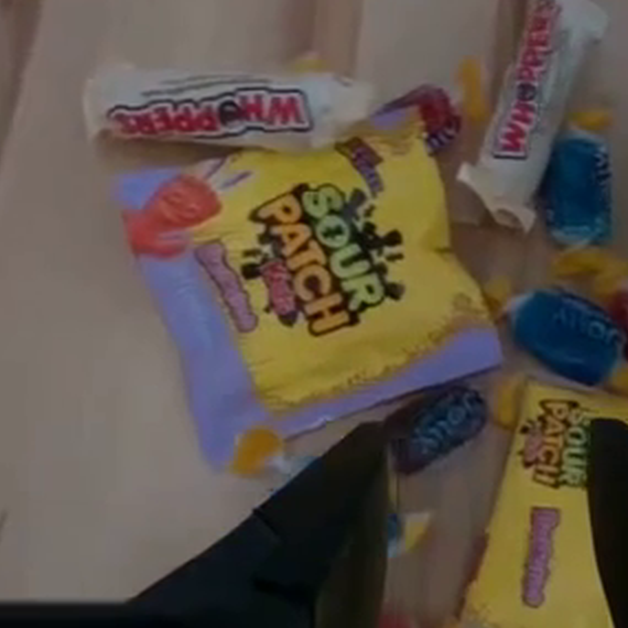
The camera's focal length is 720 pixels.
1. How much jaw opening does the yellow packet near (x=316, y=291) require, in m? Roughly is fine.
about 0.08 m
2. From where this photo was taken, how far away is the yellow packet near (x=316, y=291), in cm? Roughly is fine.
about 18 cm
